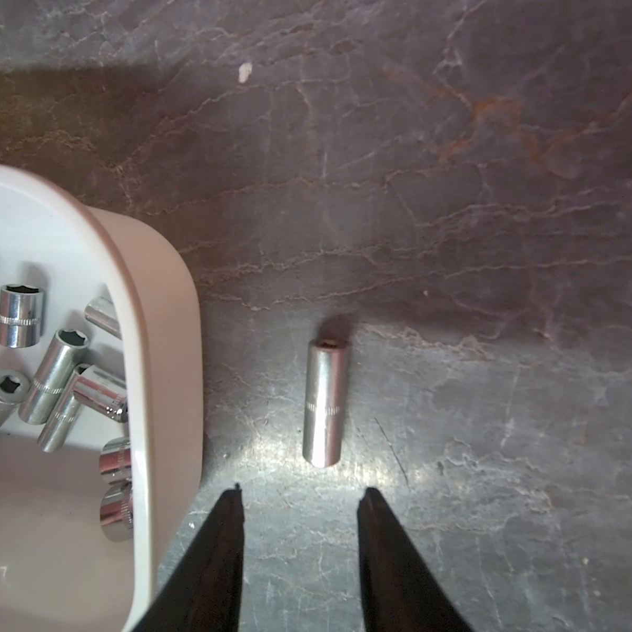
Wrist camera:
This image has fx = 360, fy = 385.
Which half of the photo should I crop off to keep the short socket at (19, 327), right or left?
Right
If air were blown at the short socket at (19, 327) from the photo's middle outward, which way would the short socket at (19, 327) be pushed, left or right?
Left
